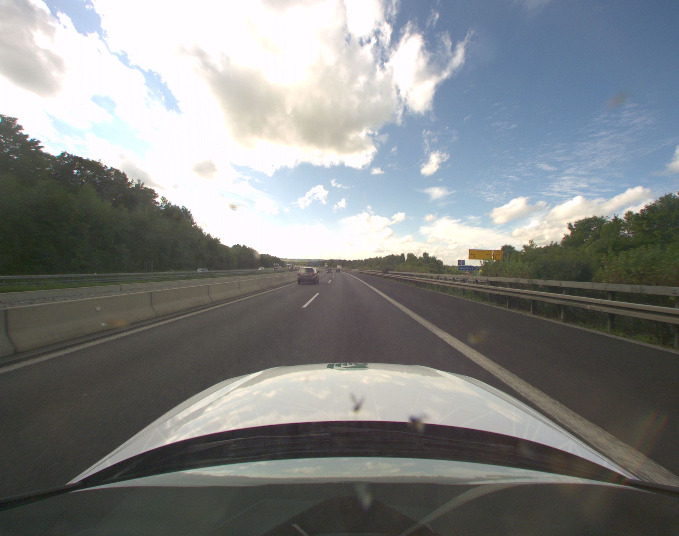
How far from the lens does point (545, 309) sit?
9362mm

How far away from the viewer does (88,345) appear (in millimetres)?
5248

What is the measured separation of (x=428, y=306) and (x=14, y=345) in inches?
426

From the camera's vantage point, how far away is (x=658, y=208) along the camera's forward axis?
3282 centimetres

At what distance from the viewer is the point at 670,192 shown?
103 ft

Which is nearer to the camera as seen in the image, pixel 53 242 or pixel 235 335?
pixel 235 335

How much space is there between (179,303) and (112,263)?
157 ft

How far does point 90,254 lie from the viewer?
39.6 metres

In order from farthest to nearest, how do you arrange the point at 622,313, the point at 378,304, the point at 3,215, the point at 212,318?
the point at 3,215 → the point at 378,304 → the point at 212,318 → the point at 622,313

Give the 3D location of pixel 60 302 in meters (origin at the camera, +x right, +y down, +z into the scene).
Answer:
(-7.54, 0.96, 6.76)

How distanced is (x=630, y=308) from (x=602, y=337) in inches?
49.1

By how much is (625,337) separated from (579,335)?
4.27ft

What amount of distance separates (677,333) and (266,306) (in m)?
11.4

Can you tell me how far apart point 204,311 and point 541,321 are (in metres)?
10.9

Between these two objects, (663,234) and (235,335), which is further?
(663,234)

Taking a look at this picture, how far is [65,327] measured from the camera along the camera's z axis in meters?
5.73

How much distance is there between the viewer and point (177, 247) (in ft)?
201

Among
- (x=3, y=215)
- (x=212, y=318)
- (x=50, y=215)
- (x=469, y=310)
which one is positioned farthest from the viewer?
(x=50, y=215)

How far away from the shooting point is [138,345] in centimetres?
525

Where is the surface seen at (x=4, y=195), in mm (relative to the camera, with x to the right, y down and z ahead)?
(-39450, -8139, 29493)

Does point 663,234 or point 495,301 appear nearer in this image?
point 495,301

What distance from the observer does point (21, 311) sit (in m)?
5.00

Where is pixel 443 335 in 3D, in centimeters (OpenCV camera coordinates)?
(222, 153, 567)
